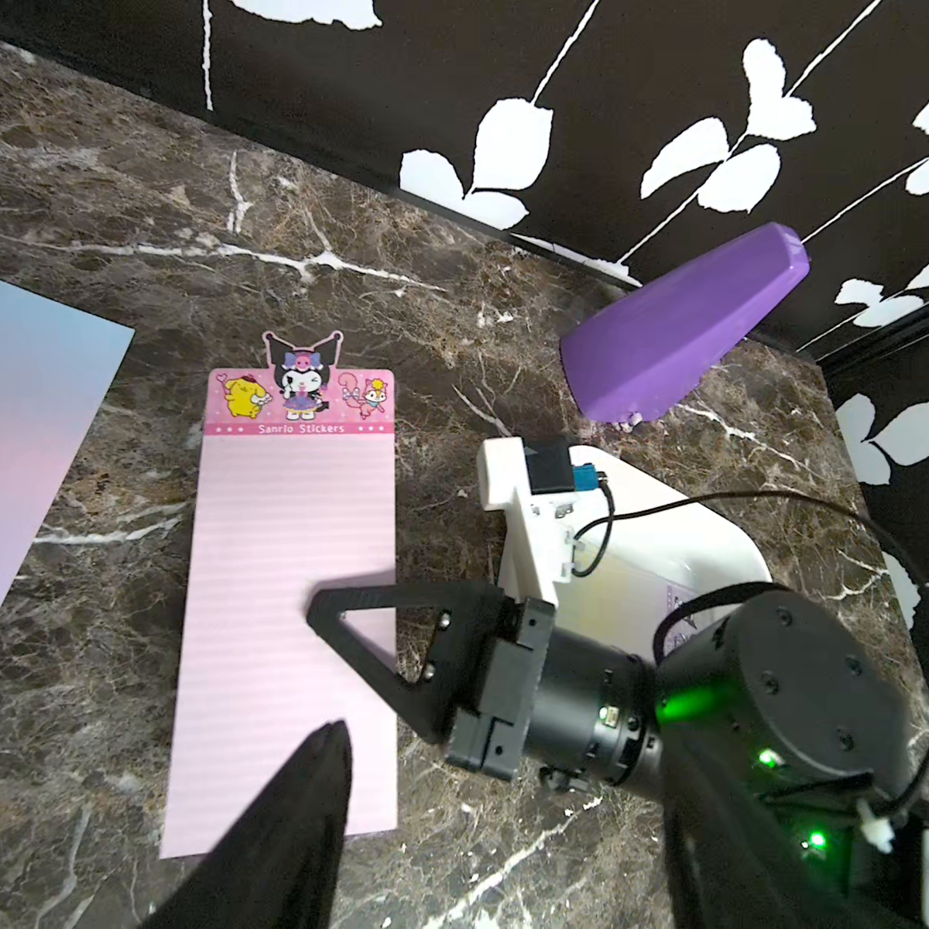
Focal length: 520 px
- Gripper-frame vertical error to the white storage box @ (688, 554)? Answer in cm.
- 19.3 cm down.
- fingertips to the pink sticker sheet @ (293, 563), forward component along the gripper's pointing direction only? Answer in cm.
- About 16.7 cm.
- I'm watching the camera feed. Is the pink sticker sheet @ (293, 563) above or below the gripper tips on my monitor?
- Above.
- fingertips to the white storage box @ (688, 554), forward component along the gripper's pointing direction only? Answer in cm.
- About 30.5 cm.
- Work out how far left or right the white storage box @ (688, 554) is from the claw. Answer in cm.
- 17.2 cm right.
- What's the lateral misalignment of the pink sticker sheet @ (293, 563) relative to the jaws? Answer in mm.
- 109 mm left.
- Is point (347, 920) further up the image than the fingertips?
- No.
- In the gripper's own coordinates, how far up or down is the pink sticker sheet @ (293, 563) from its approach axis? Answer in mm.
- 93 mm down.
